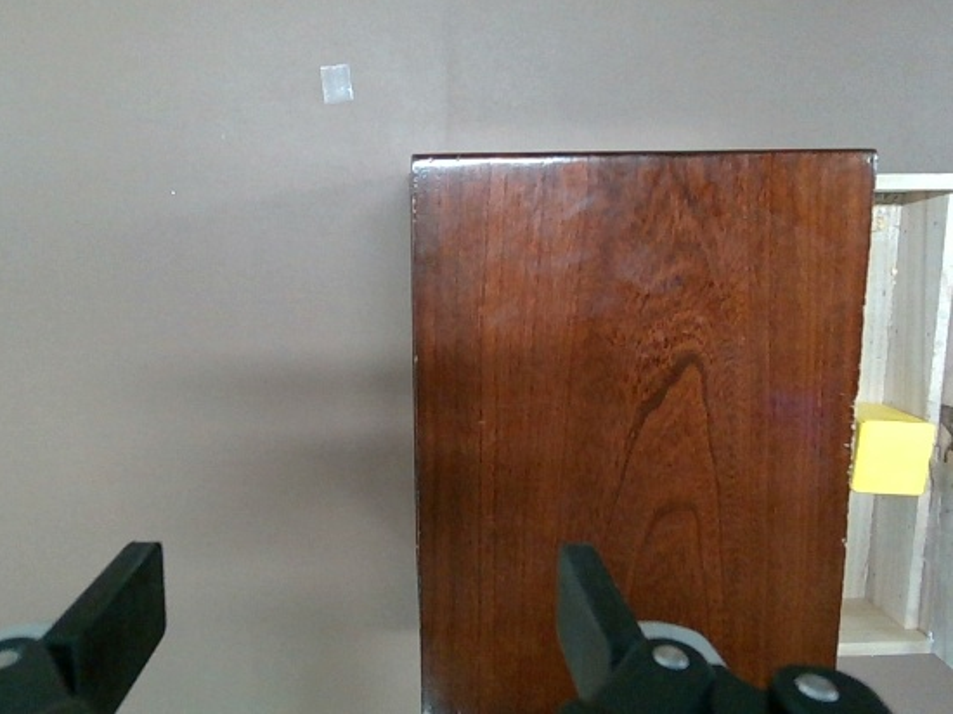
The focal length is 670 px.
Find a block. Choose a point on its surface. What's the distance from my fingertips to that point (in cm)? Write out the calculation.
Where the fingertips would meet: at (361, 559), depth ≈ 16.4 cm
Block: at (893, 451), depth ≈ 43.1 cm
Forward = object depth - fingertip depth = 43.1 - 16.4 = 26.7 cm
Right of the fingertips ≈ 32.7 cm
Down from the fingertips ≈ 3.2 cm
Total distance = sqrt(forward^2 + right^2 + down^2) = sqrt(26.7^2 + 32.7^2 + 3.2^2) = 42.3 cm
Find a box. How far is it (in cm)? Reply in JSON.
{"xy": [643, 421], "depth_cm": 38.4}
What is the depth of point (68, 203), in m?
0.566
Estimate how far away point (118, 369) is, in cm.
58.7
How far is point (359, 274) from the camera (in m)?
0.578
